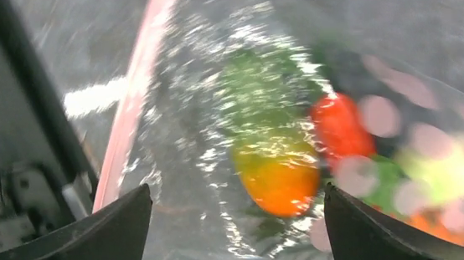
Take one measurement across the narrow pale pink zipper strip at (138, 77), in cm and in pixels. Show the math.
Real size ≈ 1.8 cm
Endpoints: (127, 74), (152, 81)
Apparent size = √((152 - 127)² + (81 - 74)²) = 26 px
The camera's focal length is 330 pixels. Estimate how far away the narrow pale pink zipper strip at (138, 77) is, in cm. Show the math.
Distance = focal length · real size / apparent size = 330 · 1.8 / 26 = 22.8 cm
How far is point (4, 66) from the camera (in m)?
0.22
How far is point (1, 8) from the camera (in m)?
0.21
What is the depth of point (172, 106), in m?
0.26
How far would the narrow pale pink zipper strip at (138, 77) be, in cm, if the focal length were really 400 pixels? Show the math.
Distance = focal length · real size / apparent size = 400 · 1.8 / 26 = 27.7 cm
